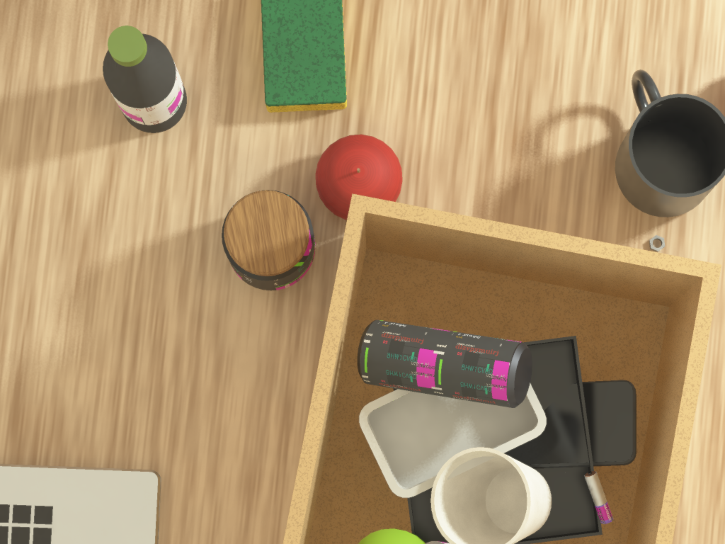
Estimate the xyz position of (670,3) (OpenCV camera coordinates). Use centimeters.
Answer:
(27.8, -24.3, 210.6)

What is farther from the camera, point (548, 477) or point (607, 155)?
point (607, 155)

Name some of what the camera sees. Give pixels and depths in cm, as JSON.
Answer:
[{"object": "nut", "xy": [660, 239], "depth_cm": 207.4}, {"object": "battery", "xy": [598, 497], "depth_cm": 190.1}]

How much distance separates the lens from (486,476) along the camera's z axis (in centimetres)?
192.8

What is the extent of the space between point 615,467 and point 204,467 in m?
0.362

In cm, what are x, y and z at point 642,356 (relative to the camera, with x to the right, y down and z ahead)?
(24.8, 7.5, 206.3)

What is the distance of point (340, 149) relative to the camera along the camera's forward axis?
2.028 m

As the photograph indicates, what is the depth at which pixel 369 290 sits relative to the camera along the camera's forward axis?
2.072 meters

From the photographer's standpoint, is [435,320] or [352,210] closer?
[352,210]

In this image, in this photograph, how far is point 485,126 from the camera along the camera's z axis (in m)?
2.093

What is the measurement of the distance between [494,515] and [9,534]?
0.432 meters

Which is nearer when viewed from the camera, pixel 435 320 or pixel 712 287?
pixel 712 287

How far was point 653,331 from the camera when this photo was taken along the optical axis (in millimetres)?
2066

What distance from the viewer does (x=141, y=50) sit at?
6.128 ft

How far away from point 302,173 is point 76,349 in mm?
256

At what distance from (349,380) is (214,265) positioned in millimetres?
159

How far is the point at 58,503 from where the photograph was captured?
2.042 metres

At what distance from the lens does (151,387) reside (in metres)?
2.066
